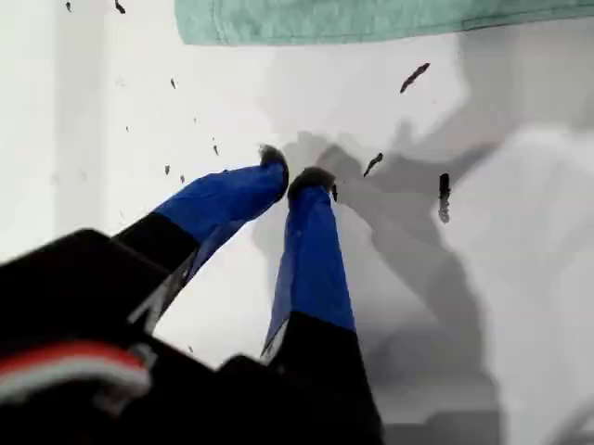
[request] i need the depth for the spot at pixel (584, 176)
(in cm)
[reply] Roughly 12.2cm.
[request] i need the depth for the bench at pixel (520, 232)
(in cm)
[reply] Roughly 13.6cm.
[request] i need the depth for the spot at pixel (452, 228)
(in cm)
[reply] Roughly 14.5cm.
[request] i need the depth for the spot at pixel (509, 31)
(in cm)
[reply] Roughly 12.6cm.
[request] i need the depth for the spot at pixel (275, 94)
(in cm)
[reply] Roughly 17.2cm.
